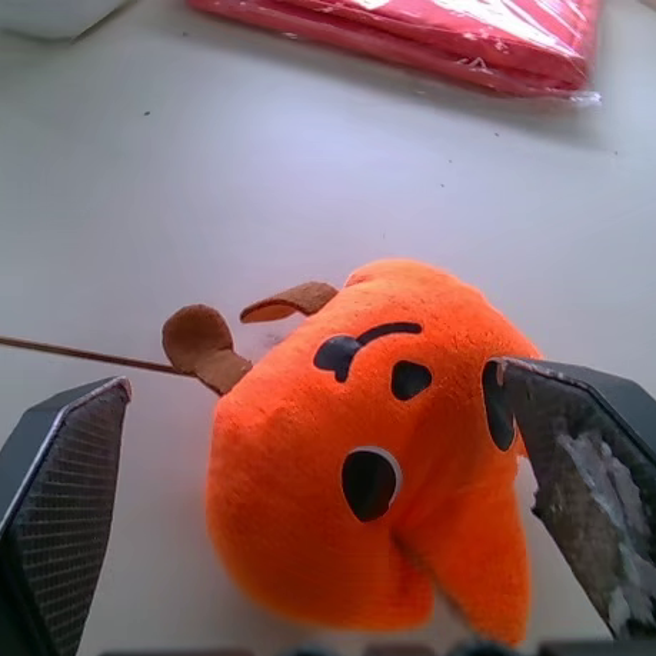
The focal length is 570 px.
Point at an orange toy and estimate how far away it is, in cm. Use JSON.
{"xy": [380, 442], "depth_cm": 11.2}
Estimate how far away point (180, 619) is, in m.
0.112
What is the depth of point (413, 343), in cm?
11.8
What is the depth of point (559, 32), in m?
0.282
